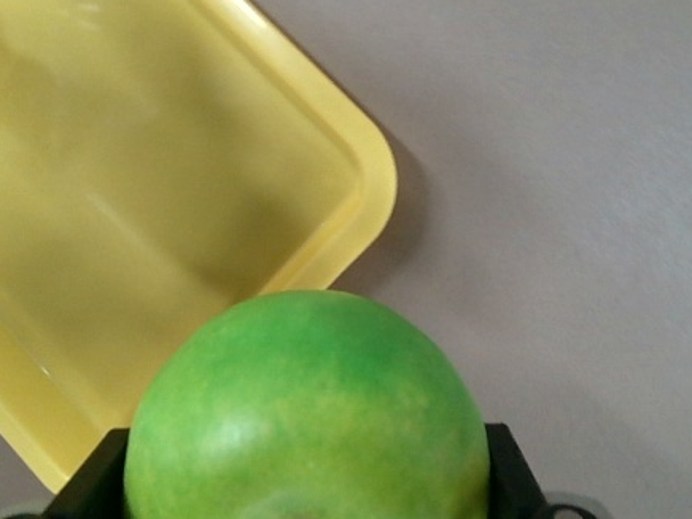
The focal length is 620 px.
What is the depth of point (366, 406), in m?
0.114
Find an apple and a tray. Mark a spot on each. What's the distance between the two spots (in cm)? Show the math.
Apple: at (309, 446), depth ≈ 11.0 cm
Tray: at (94, 155), depth ≈ 33.1 cm
Gap across the image ≈ 15.1 cm
Depth gap = 33.1 - 11.0 = 22.1 cm
Distance = √(gap across the image² + depth gap²) = √(15.1² + 22.1²) = 26.8 cm
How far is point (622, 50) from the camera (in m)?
0.259
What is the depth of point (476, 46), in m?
0.274
